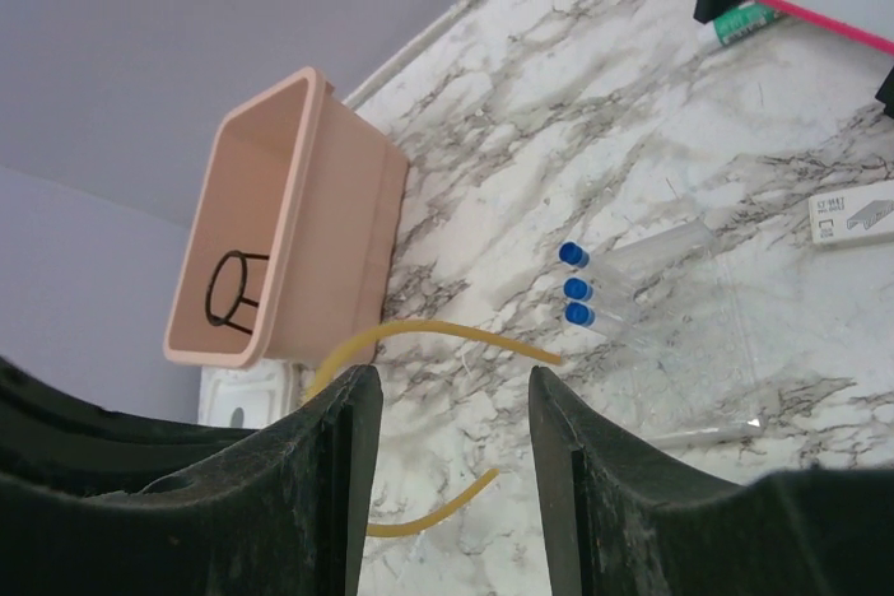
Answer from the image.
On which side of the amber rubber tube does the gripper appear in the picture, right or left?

right

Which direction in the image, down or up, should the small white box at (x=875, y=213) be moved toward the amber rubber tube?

down

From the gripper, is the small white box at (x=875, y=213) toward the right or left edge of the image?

right

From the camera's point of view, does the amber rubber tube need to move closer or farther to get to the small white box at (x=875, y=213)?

closer

